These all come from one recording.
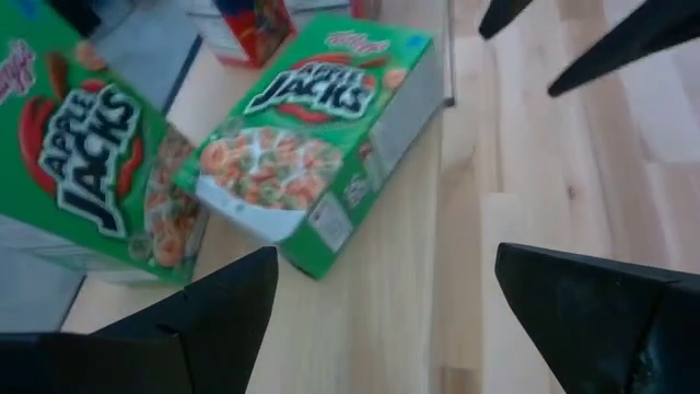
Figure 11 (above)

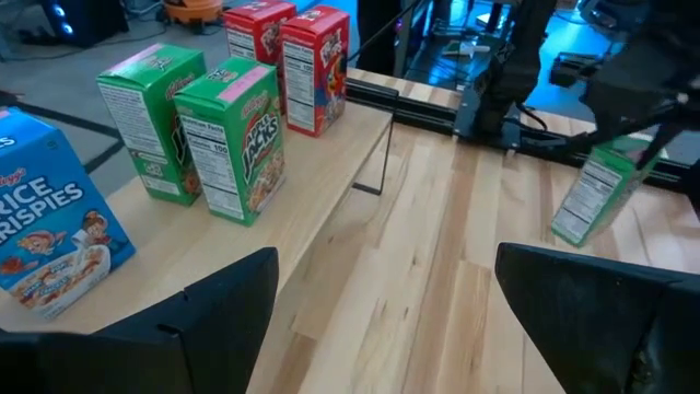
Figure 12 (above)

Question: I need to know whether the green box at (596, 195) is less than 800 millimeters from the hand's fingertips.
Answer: Yep.

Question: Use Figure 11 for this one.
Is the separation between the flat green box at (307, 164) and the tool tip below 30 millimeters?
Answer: Nope.

